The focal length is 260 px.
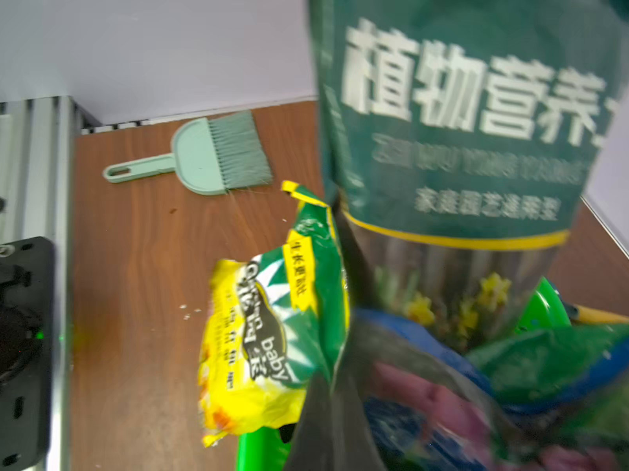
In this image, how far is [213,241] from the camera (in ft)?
1.028

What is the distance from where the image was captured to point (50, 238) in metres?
0.292

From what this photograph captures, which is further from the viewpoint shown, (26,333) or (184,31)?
(184,31)

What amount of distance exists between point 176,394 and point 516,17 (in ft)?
1.058

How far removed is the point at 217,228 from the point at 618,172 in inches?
22.02

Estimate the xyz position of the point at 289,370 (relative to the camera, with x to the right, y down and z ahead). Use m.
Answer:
(-0.009, 0.045, 0.093)

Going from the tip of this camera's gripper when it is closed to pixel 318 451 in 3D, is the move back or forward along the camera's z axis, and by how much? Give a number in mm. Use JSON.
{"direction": "back", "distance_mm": 35}

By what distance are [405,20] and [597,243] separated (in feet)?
1.713

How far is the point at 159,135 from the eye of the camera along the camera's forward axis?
0.369 metres

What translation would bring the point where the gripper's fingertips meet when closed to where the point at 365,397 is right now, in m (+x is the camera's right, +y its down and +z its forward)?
(0.014, 0.006, 0.006)

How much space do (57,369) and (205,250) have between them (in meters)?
0.161

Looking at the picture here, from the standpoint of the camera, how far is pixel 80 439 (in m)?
0.224

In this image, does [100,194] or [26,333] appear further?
[100,194]

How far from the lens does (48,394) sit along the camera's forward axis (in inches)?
9.11

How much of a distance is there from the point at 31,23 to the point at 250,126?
0.815ft

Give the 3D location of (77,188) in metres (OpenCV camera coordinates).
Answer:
(-0.289, -0.053, 0.321)

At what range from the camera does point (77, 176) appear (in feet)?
1.077

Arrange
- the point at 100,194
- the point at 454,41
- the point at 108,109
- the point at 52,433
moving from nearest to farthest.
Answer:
the point at 454,41
the point at 52,433
the point at 100,194
the point at 108,109

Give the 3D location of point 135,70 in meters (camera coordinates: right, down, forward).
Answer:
(-0.245, -0.211, 0.361)

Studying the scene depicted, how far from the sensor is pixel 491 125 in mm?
96

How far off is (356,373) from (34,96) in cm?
51.0

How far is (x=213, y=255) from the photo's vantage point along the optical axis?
306mm

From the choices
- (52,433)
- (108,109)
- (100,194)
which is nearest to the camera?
(52,433)

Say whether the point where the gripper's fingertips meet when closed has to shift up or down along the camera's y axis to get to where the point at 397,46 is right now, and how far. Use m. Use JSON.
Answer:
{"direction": "up", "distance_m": 0.108}

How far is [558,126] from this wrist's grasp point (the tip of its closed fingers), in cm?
12.4

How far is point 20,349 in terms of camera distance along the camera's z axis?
232mm
